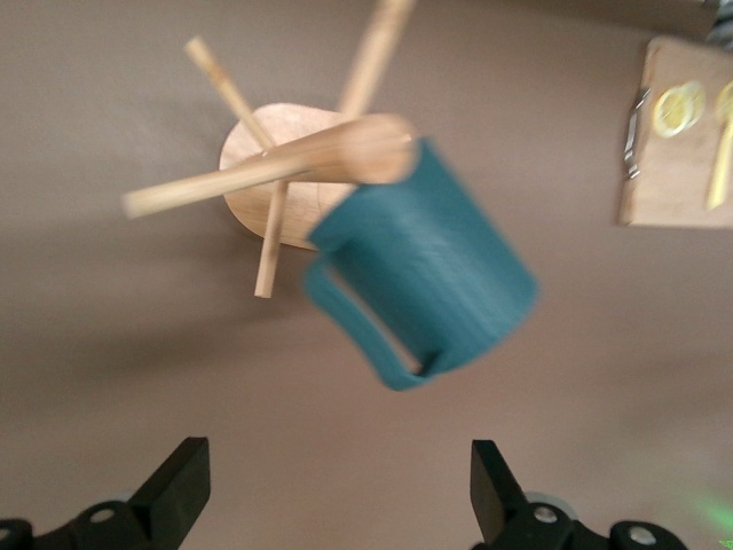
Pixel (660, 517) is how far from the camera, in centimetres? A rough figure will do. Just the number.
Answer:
81
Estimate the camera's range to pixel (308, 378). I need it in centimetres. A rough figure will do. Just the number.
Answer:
48
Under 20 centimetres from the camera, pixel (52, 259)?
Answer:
No.
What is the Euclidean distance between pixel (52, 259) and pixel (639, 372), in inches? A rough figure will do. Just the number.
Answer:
31
